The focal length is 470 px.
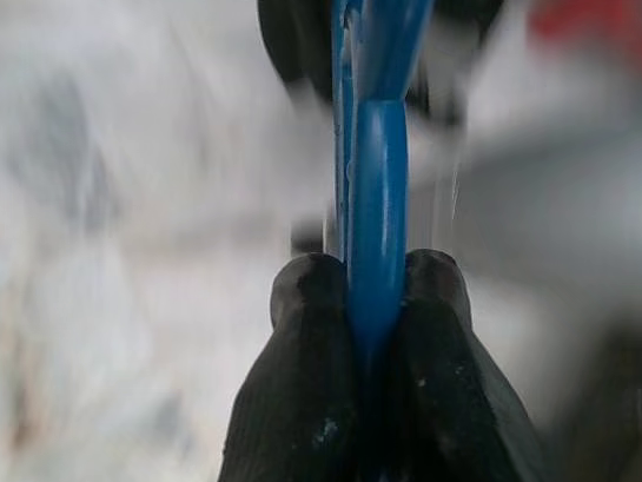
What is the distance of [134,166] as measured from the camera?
764 millimetres

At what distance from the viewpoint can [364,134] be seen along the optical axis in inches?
2.83

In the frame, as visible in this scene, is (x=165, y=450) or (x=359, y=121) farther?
(x=165, y=450)

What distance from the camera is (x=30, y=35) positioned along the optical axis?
0.78m

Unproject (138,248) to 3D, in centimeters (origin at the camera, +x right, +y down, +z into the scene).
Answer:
(-29.5, 1.2, 76.5)

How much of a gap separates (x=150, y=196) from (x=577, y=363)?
2.577 ft

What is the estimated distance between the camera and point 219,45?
0.78 metres

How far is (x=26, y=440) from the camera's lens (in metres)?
0.75

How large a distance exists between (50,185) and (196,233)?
24.0 centimetres

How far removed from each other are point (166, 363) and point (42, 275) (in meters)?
0.24

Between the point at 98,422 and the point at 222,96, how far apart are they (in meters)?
0.57

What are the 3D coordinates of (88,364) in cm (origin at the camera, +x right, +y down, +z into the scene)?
(-37.5, 20.0, 75.5)

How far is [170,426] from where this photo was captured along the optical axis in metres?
0.77

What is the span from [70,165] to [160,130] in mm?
154

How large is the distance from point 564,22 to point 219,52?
0.60 meters

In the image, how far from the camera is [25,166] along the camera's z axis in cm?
75.3

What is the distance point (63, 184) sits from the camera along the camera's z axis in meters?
0.75

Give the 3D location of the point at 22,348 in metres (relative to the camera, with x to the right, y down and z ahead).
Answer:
(-0.477, 0.172, 0.748)

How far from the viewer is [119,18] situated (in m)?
0.78

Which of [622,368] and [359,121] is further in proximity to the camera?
[622,368]

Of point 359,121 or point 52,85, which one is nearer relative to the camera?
point 359,121
